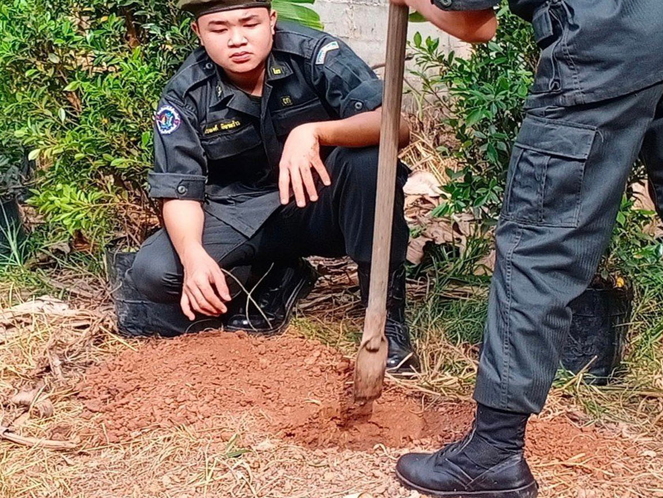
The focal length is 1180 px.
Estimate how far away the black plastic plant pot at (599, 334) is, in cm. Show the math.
Endpoints: (605, 284), (586, 382)
Physical size ≈ 31.3 cm
Size in the image = √((605 − 586)² + (382 − 284)²) = 100 px
Distance = focal length × physical size / size in the image = 1180 × 31.3 / 100 = 369.3 cm
